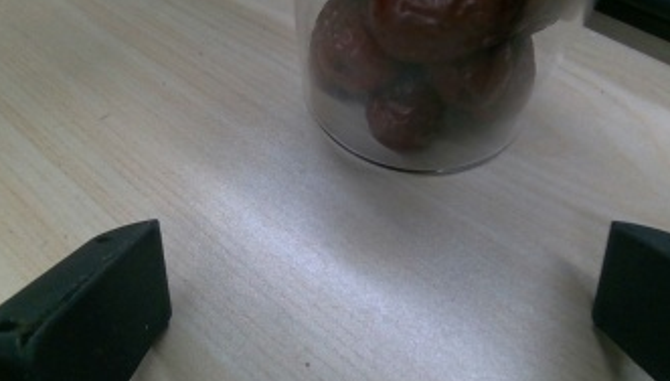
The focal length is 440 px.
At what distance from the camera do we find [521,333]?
9.3 centimetres

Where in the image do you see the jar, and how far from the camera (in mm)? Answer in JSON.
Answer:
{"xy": [430, 69], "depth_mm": 87}

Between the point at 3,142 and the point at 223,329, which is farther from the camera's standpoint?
the point at 3,142

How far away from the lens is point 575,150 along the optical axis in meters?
0.12

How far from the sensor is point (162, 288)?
81mm

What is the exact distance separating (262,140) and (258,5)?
0.05 metres

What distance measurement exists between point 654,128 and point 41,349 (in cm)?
14.5

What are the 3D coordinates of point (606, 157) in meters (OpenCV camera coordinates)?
(0.072, -0.009, 0.115)

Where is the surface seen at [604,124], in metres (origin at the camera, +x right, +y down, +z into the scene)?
(0.074, -0.018, 0.120)

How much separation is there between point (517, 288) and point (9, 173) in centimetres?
13.0

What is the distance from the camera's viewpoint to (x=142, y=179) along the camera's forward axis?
0.372 ft

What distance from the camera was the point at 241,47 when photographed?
0.14 metres

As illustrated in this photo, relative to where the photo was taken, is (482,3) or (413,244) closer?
(482,3)

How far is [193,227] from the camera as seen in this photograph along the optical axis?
0.11 metres

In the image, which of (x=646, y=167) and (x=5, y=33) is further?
(x=5, y=33)

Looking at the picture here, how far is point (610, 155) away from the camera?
0.12 metres

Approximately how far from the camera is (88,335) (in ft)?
0.20
